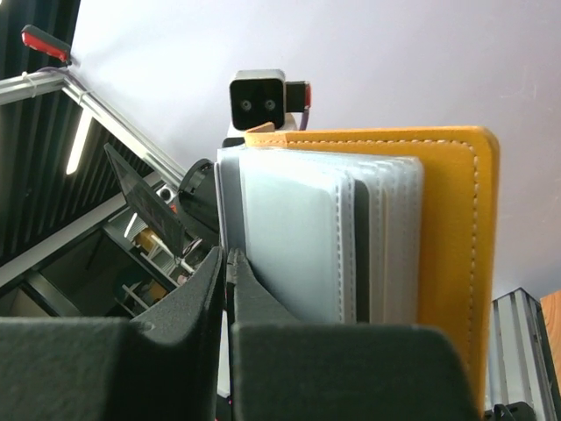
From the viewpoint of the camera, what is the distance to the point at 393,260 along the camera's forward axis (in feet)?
0.368

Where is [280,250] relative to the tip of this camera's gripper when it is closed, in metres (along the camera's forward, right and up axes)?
(-0.013, 0.021, 0.004)

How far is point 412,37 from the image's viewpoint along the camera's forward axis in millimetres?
523

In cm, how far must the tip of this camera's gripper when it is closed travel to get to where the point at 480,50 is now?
50.2

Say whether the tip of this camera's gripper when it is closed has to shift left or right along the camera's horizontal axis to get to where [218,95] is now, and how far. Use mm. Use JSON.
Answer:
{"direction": "left", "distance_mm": 92}

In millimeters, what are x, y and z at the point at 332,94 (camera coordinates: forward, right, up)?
(600, 80, 182)

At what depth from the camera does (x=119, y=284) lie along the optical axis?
4440 millimetres

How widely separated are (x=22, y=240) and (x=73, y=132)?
4.435 feet

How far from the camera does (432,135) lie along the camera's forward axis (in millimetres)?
115

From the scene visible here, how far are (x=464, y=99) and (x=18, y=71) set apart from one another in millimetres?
2550

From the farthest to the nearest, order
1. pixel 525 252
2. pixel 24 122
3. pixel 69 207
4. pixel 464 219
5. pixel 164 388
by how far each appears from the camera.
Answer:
pixel 69 207 > pixel 24 122 > pixel 525 252 > pixel 464 219 > pixel 164 388

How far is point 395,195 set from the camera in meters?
0.109

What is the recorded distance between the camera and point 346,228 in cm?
10.9

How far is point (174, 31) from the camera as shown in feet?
2.114

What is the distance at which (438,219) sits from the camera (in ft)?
0.373

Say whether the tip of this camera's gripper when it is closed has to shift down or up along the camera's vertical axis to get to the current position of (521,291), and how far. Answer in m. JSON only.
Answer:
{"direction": "down", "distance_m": 0.110}

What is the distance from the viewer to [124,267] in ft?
14.861

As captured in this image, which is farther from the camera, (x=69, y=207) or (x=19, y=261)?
(x=69, y=207)

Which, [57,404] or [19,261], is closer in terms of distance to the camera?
[57,404]

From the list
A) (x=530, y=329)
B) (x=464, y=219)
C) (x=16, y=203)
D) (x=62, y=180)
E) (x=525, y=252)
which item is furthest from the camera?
(x=62, y=180)

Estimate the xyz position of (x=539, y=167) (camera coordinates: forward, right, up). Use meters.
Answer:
(0.545, 0.350, 0.059)

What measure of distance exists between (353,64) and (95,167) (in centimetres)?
394.5

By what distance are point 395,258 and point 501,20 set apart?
0.501m

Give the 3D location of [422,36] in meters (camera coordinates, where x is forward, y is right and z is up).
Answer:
(0.518, 0.188, 0.232)

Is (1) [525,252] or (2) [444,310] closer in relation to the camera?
(2) [444,310]

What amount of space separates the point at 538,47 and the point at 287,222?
20.05 inches

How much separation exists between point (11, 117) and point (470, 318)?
3.074 m
